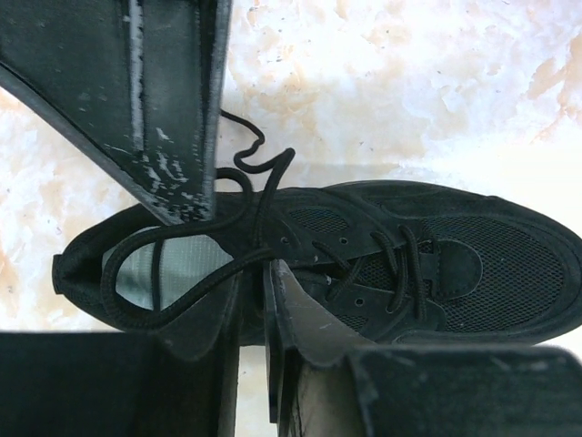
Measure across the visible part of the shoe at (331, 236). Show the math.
Physical size ≈ 24.4 cm
Endpoints: (76, 238), (575, 235)
Size in pixels = sqrt((575 - 76)^2 + (238 - 235)^2) = 499 px
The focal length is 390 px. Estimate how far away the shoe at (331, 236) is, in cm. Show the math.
Distance = focal length * physical size / size in pixels = 390 * 24.4 / 499 = 19.1 cm
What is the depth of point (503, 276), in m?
0.181
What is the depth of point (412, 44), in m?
0.278
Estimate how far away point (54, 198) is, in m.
0.334
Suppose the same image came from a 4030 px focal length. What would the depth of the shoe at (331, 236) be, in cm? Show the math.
Distance = focal length * physical size / size in pixels = 4030 * 24.4 / 499 = 197.1 cm
